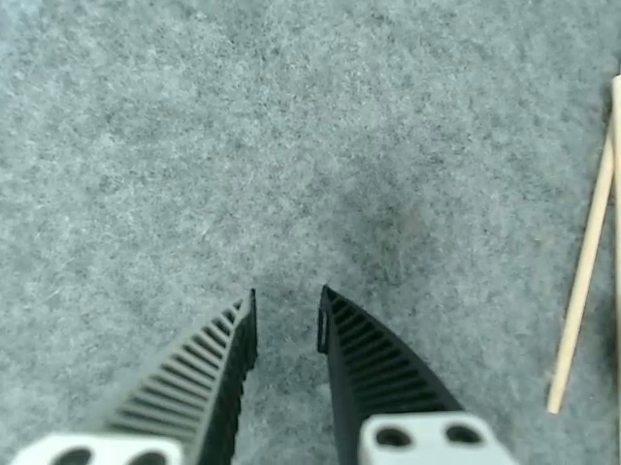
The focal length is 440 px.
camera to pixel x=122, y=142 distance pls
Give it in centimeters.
13.6

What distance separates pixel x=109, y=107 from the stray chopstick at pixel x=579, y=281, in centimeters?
17.4

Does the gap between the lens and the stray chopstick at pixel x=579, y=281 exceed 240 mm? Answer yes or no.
No.

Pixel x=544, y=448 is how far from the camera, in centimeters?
16.1

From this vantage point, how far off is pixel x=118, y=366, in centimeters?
13.1

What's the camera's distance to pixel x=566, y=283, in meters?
0.164

